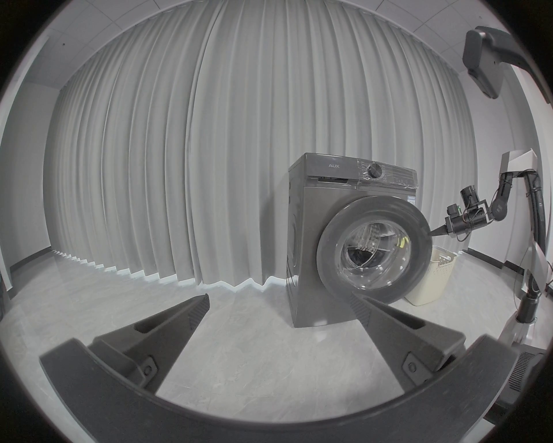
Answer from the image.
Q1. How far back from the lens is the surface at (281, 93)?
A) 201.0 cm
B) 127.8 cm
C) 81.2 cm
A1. C)

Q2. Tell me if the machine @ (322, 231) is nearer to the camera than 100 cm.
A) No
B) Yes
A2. B)

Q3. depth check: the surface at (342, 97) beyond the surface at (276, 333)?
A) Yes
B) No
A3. A)

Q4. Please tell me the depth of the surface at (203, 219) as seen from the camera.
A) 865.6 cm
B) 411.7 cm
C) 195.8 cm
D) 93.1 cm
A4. D)

